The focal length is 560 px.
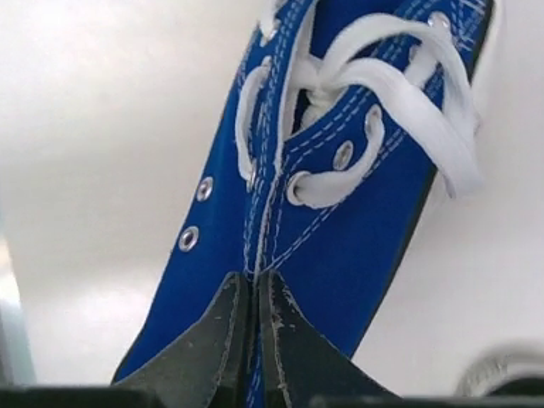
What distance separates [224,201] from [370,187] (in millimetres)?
48

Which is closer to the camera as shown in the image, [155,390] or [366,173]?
[155,390]

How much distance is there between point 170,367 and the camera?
85 mm

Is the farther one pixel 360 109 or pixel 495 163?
pixel 495 163

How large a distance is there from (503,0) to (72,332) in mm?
280

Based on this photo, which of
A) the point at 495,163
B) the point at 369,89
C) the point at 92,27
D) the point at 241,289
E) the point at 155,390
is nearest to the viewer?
the point at 155,390

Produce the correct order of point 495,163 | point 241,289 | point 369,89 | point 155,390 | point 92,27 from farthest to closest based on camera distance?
point 495,163
point 92,27
point 369,89
point 241,289
point 155,390

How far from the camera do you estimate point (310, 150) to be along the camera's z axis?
0.546 feet

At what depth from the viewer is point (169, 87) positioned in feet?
0.90

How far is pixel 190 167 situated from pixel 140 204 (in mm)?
31

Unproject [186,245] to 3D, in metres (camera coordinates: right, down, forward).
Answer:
(-0.027, 0.013, 0.173)

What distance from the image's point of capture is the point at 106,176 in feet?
0.91

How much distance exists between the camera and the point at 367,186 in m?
0.18

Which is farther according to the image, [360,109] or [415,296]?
[415,296]

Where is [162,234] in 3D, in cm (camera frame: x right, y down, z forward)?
(-5.6, 1.6, 28.4)

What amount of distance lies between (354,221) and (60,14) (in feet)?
0.59

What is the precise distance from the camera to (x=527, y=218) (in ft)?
0.99

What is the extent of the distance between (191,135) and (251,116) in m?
0.12

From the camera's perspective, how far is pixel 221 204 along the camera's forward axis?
169 millimetres

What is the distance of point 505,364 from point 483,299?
3.6 cm

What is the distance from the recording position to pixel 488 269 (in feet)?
1.00

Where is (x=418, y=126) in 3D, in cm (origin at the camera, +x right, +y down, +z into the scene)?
(4.3, -2.3, 16.4)

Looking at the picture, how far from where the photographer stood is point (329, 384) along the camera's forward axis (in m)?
0.08
